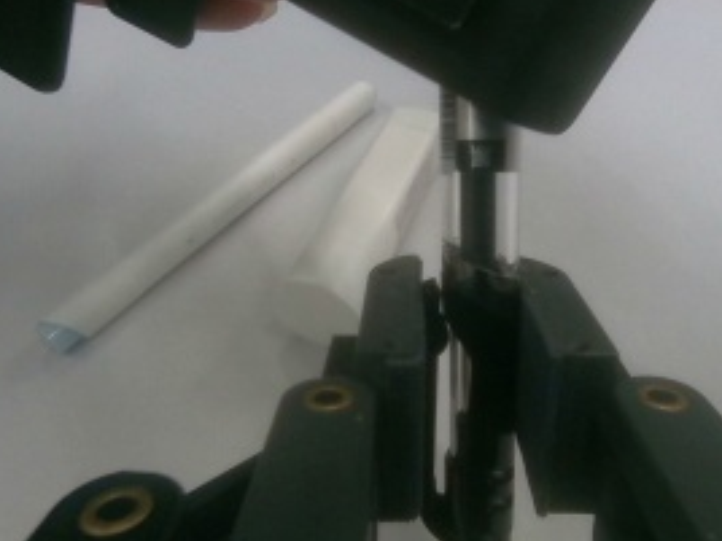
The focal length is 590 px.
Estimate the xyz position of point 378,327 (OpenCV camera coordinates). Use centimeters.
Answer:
(0.3, 0.8, 8.0)

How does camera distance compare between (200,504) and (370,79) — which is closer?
(200,504)

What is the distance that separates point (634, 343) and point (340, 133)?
132 mm

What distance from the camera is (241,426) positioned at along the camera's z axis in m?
0.155

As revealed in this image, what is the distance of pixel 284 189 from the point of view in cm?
21.5

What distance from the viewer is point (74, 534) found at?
56 mm

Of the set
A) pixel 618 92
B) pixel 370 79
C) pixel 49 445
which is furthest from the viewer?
pixel 370 79

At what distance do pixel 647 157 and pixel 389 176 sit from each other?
0.100m

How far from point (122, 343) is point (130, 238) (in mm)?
45

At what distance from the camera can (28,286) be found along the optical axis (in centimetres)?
19.9

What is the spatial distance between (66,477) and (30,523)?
0.039ft

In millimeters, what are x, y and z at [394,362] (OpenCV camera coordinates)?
(4, 11, 71)

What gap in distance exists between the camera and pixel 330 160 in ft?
0.735

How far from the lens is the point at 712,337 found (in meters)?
0.155

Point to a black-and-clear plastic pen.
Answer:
(475,213)

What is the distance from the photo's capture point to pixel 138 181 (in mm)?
228

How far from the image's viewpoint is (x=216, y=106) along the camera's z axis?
25.5 centimetres

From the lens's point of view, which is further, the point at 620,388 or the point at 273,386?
the point at 273,386
